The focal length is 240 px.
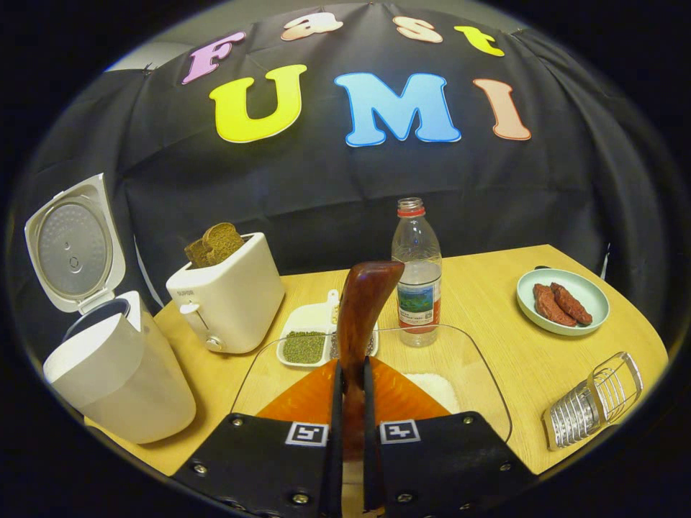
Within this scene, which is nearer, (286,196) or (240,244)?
(240,244)

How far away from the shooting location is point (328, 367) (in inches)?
4.92

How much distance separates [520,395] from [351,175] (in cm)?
64.7

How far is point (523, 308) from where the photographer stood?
0.29 meters

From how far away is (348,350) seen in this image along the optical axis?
0.11 metres

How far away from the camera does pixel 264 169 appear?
59.3cm

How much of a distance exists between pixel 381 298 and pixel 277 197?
1.979 ft

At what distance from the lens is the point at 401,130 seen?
0.54m

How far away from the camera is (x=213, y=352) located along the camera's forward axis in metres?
0.35

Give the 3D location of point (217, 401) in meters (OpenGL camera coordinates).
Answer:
(-0.192, -0.239, -0.239)

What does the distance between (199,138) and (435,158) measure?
2.431 feet

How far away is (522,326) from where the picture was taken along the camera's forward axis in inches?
10.69

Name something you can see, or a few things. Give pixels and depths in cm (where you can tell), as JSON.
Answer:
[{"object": "white toaster", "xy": [227, 302], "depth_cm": 30.6}, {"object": "wire chopstick holder", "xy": [594, 398]}, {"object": "water bottle", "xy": [417, 273]}, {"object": "wooden table", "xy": [500, 273], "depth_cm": 43.0}, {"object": "dark wooden spoon", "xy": [360, 309], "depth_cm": 10.3}, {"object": "cooker", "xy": [119, 382]}]

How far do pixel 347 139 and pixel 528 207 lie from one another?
0.63m

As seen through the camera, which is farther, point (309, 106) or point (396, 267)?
point (309, 106)

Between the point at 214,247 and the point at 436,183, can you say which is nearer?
the point at 214,247

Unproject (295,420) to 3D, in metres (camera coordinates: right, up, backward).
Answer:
(-0.021, -0.075, -0.071)

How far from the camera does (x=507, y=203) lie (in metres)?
0.58
